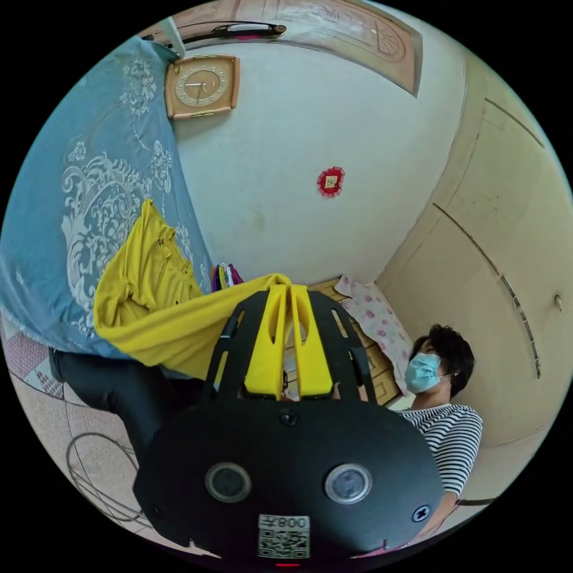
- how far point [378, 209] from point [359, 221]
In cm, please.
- around 36.8 cm
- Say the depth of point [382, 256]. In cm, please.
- around 315.8 cm
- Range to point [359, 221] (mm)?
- around 2187 mm
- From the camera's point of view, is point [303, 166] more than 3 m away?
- no
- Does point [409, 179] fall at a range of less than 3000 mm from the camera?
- yes
